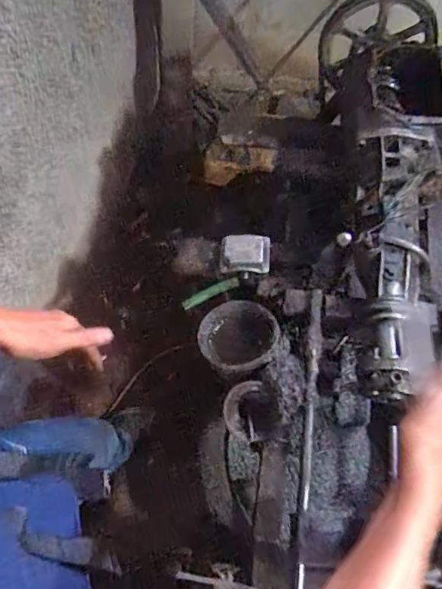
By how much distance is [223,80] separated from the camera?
6.210 feet

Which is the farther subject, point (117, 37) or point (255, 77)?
point (255, 77)

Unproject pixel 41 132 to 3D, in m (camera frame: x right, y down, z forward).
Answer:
(-0.412, -0.373, 1.104)

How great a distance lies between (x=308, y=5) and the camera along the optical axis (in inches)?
64.01

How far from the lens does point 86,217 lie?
1.438 m

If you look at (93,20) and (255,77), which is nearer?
(93,20)

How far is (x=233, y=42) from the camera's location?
1.745 m

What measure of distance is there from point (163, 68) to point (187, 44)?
123 millimetres

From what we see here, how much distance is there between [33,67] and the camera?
3.317 feet

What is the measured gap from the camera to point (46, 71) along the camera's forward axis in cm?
105.6

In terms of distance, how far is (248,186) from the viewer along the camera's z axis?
165.0 cm

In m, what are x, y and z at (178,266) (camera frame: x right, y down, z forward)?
(-0.131, -0.087, 1.478)

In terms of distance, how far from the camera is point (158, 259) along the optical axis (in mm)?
1477

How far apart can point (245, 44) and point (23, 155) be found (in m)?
1.064

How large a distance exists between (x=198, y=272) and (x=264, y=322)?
0.727 meters

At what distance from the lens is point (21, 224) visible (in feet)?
3.623

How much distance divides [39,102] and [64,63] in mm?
131

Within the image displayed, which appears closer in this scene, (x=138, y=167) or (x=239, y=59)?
(x=138, y=167)

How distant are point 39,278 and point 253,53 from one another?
118.2 centimetres

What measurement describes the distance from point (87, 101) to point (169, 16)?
23.29 inches

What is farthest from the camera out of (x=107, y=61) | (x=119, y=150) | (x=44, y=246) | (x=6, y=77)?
(x=119, y=150)

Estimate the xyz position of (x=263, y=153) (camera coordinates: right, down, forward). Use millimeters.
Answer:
(142, -476, 1614)

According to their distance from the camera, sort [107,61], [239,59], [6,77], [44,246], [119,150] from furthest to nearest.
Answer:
[239,59]
[119,150]
[107,61]
[44,246]
[6,77]
